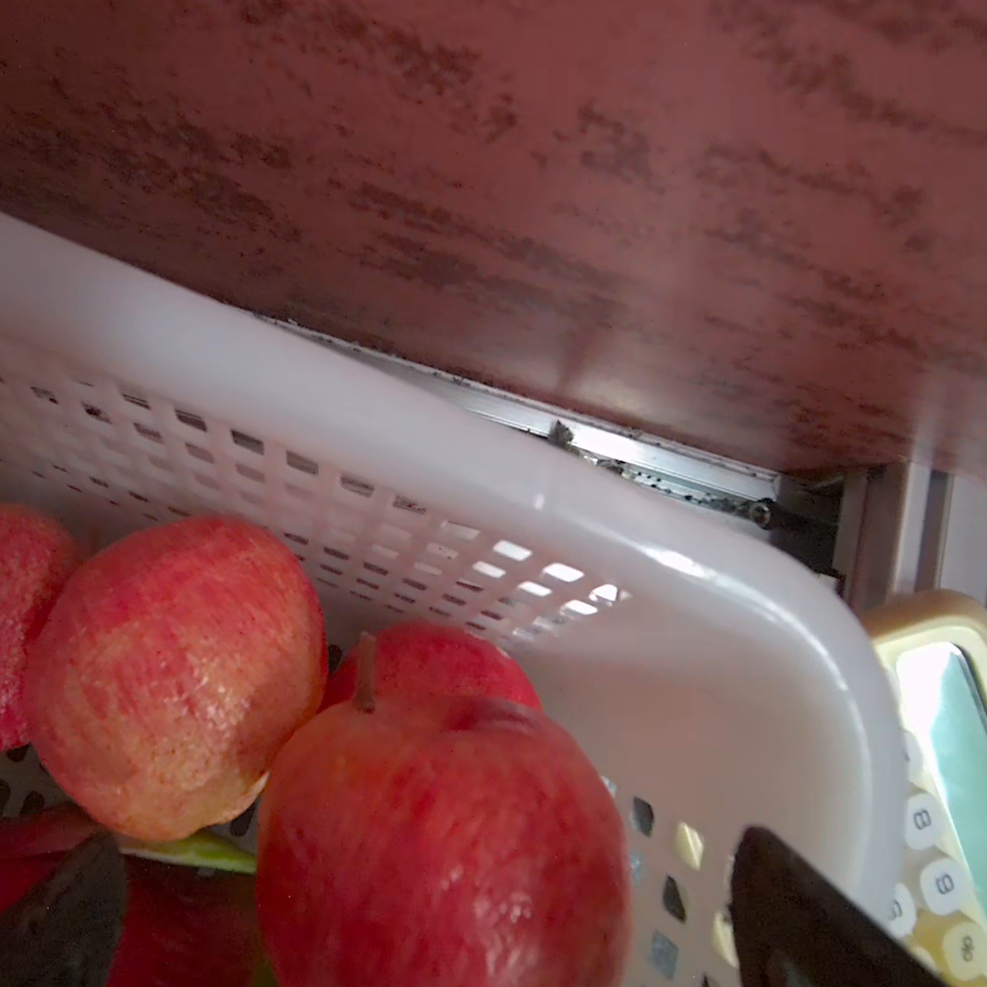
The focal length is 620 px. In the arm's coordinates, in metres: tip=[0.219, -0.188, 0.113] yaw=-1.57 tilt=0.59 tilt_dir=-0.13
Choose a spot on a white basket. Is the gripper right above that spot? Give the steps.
White basket: at (694, 594)
Spot straight below the gripper: (412, 872)
Error right in the picture ≈ 0.050 m
Error up in the picture ≈ 0.039 m
Picture right, in the arm's axes = (cos(yaw), sin(yaw)) = (cos(-1.57), sin(-1.57)) = (0.001, -1.000)
Picture up, in the arm's axes = (-sin(yaw), cos(yaw)) = (1.000, 0.001)
Move = error right × picture right + error up × picture up = 0.050 × (0.001, -1.000) + 0.039 × (1.000, 0.001) = (0.039, -0.050) m
New position = tip + move = (0.219, -0.188) + (0.039, -0.050) = (0.258, -0.238) m
Distance to move = √(0.039² + (-0.050)²) = 0.063 m
Lined up (within 0.02 m)? 0.063 ≥ 0.02, so no
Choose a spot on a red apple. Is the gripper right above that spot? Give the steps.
Red apple: at (444, 919)
Spot straight below the gripper: (412, 872)
Error right in the picture ≈ 0.003 m
Error up in the picture ≈ 0.000 m
Picture right, in the arm's axes = (cos(yaw), sin(yaw)) = (cos(-1.57), sin(-1.57)) = (0.001, -1.000)
Picture up, in the arm's axes = (-sin(yaw), cos(yaw)) = (1.000, 0.001)
Move = error right × picture right + error up × picture up = 0.003 × (0.001, -1.000) + 0.000 × (1.000, 0.001) = (0.000, -0.003) m
New position = tip + move = (0.219, -0.188) + (0.000, -0.003) = (0.219, -0.191) m
Distance to move = √(0.000² + (-0.003)²) = 0.003 m
Lined up (within 0.02 m)? 0.003 < 0.02, so yes
